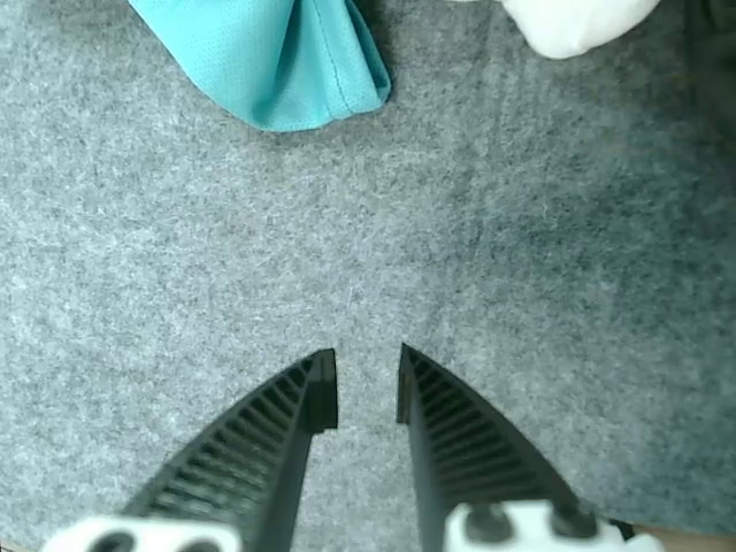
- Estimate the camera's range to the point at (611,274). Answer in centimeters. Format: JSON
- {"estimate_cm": 16.1}
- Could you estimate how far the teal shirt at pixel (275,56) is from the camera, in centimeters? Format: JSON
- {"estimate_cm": 16.2}
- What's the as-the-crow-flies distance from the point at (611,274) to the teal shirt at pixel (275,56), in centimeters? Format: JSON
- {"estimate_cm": 12.4}
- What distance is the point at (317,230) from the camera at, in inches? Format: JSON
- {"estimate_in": 7.2}
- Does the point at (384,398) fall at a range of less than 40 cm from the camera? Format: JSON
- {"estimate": true}
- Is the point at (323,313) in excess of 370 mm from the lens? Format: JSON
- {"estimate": false}
